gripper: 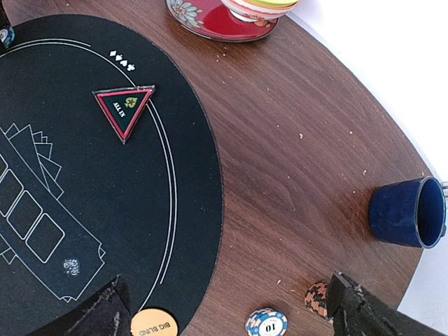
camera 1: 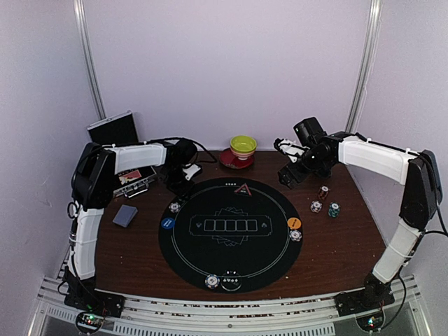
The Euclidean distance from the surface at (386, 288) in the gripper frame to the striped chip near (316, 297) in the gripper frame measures 156 millimetres.
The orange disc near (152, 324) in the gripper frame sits 196 millimetres from the camera.
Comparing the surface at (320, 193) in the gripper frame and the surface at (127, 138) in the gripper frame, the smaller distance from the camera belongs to the surface at (127, 138) in the gripper frame.
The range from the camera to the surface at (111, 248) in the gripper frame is 205 millimetres.
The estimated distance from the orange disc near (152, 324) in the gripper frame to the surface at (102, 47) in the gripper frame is 315 millimetres.
